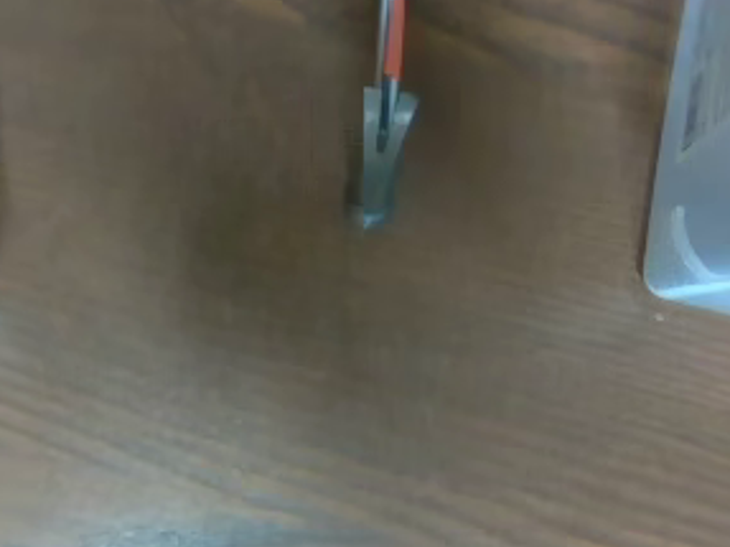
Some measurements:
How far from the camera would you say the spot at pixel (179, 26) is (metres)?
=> 0.317m
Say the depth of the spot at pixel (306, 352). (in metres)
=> 0.300m
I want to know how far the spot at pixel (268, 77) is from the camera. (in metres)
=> 0.318m
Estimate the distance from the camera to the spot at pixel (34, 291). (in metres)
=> 0.290m
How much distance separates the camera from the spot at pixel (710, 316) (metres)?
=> 0.323m
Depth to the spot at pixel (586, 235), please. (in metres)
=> 0.323m
